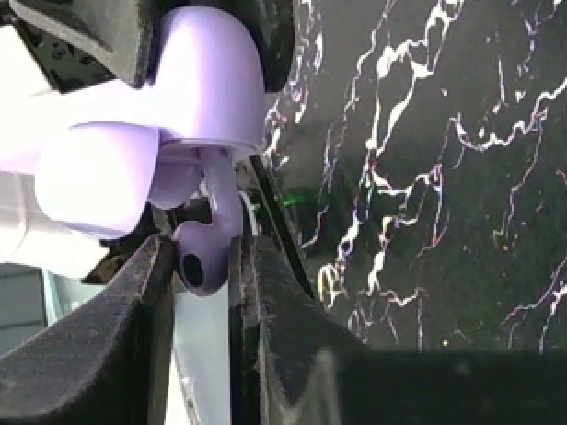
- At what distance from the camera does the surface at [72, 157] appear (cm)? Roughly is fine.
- About 13 centimetres from the camera.
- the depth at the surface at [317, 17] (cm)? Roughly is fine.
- Around 45 centimetres.
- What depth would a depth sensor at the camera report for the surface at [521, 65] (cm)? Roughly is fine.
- 28 centimetres, roughly.
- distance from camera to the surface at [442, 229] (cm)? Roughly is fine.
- Looks like 35 centimetres.
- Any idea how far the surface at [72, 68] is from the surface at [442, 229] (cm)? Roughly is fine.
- Straight line: 19 centimetres.
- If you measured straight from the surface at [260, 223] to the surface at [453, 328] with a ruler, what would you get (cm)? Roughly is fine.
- 25 centimetres or so.
